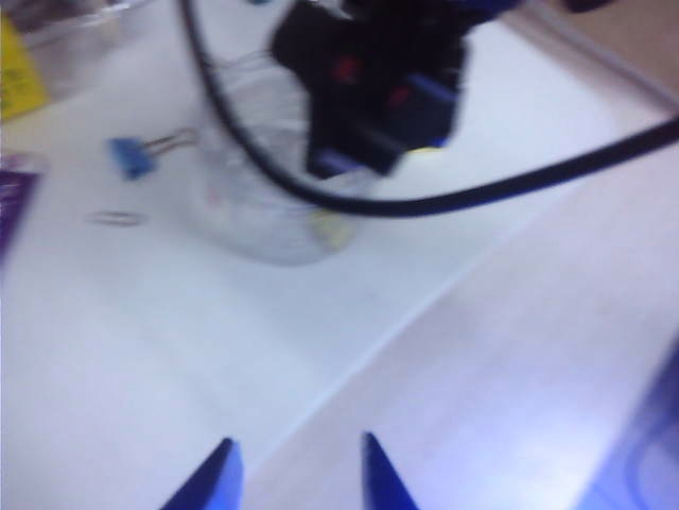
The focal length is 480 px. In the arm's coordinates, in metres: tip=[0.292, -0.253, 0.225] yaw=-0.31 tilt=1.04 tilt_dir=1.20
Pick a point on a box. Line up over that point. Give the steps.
Box: at (266, 203)
Where the gripper would land: (287, 501)
Gap right in the image ≈ -0.027 m
Gap up in the image ≈ 0.160 m
Image right, in the arm's axes = (cos(yaw), sin(yaw)) = (cos(-0.31), sin(-0.31)) = (0.952, -0.305)
Image up, in the arm's axes = (-sin(yaw), cos(yaw)) = (0.305, 0.952)
Move = gap right × image right + gap up × image up = -0.027 × (0.952, -0.305) + 0.160 × (0.305, 0.952) = (0.023, 0.161) m
Target = tip + move = (0.292, -0.253) + (0.023, 0.161) = (0.315, -0.092) m
Length of the move = √(0.023² + 0.161²) = 0.163 m
Lined up already (within 0.02 m)? 0.163 ≥ 0.02, so no
